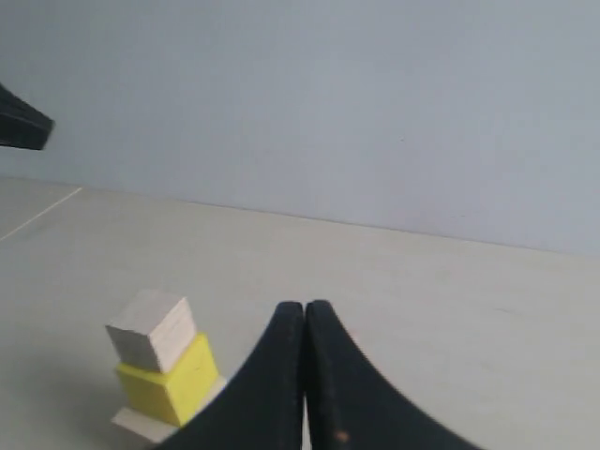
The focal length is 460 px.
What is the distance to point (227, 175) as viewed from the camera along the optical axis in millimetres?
845

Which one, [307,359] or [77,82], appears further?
[77,82]

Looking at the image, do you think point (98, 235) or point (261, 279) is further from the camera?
point (98, 235)

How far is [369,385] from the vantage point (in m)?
0.078

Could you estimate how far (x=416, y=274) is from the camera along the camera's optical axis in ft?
2.141

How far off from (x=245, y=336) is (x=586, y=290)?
436mm

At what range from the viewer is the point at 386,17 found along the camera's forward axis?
0.574 metres

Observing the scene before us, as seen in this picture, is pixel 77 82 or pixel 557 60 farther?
pixel 77 82

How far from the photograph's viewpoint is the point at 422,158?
0.658 metres

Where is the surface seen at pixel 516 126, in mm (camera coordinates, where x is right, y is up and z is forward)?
(271, 101, 580)

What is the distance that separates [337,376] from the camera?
81 mm

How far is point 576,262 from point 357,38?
42.0 cm

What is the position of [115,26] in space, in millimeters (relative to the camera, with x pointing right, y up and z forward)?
(-303, 299, 773)

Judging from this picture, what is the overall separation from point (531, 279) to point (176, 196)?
0.651 metres

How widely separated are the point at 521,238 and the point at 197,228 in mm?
522

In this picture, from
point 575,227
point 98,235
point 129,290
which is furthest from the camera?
point 98,235

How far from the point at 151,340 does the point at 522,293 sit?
46.2 cm

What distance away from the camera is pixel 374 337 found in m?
0.568

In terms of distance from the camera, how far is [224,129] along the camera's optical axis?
0.791m

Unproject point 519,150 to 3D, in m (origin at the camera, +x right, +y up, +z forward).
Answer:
(0.283, 0.072, 0.595)

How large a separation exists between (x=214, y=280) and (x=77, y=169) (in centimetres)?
53.8

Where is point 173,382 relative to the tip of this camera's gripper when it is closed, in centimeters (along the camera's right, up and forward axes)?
(-10.9, -11.8, 28.3)

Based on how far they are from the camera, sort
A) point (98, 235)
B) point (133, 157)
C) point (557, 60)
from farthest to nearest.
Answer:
point (133, 157), point (98, 235), point (557, 60)

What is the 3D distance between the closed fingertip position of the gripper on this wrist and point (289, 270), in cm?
57.7

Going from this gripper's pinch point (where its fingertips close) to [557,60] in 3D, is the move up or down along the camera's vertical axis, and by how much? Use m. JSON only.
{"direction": "up", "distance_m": 0.197}

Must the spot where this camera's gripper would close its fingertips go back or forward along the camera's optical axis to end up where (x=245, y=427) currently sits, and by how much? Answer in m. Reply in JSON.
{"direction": "back", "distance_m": 0.055}

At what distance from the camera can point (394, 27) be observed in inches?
22.72
